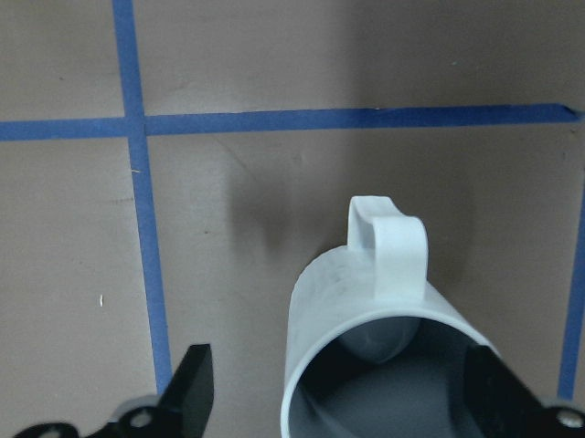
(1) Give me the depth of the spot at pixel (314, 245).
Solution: 234 millimetres
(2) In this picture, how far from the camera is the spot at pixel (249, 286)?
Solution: 240 millimetres
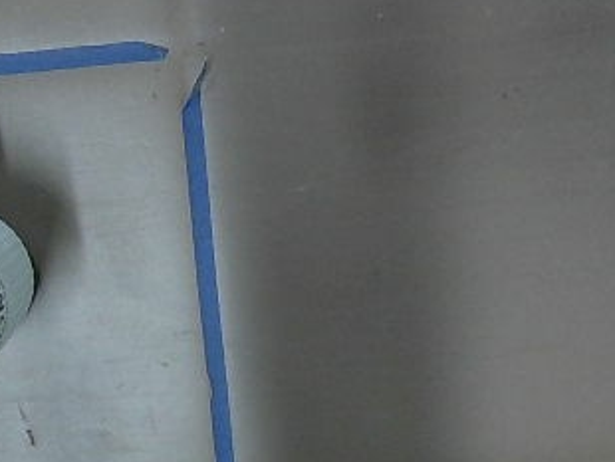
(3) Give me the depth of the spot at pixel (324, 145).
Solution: 459 millimetres
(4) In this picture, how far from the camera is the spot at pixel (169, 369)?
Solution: 476 millimetres
